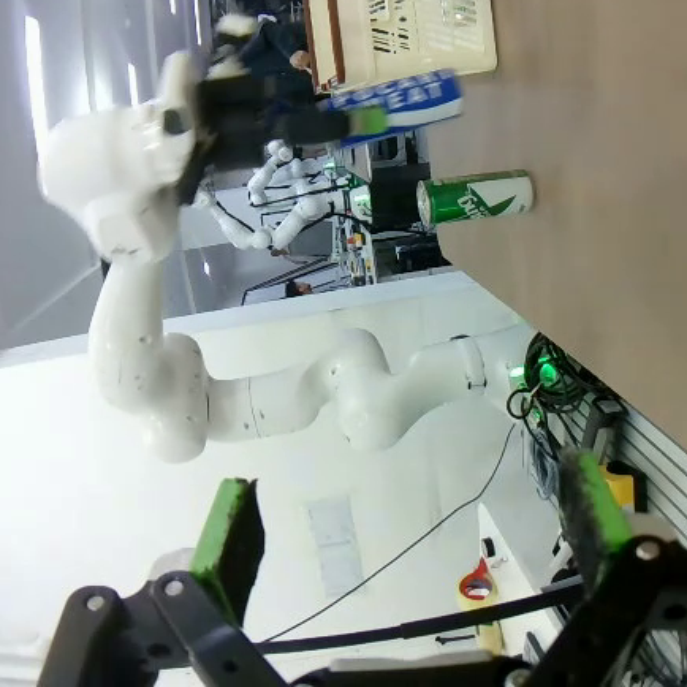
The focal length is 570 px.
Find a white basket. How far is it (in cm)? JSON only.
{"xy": [404, 2], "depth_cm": 62.0}
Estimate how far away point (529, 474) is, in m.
1.281
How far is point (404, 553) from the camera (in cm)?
231.4
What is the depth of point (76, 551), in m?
1.983
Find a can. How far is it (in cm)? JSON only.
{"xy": [491, 195], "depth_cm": 64.2}
